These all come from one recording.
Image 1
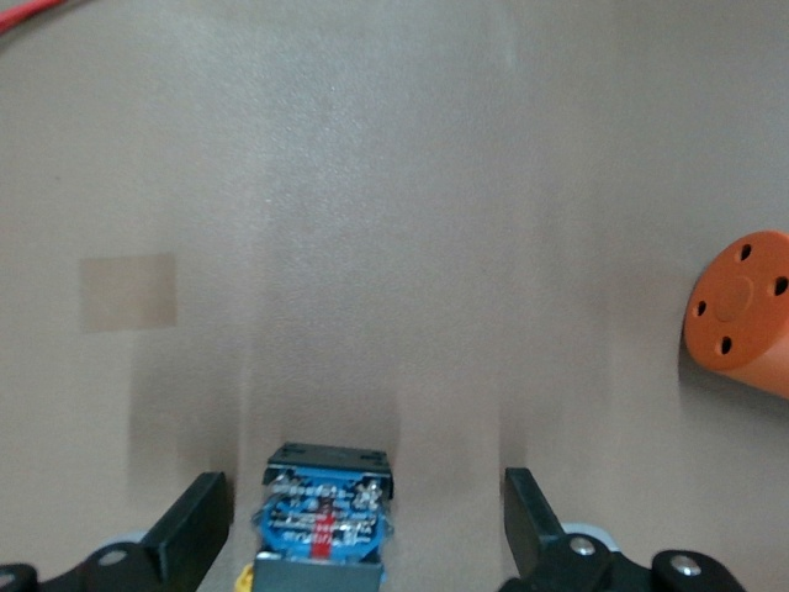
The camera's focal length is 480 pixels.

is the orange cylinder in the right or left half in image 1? Right
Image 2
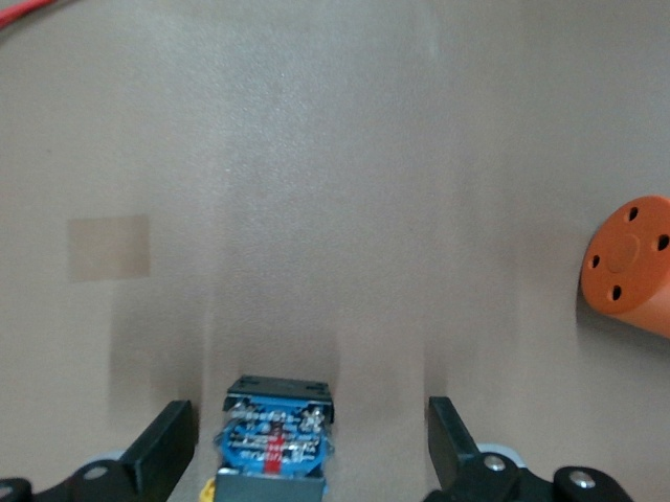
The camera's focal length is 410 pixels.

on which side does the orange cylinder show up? Right
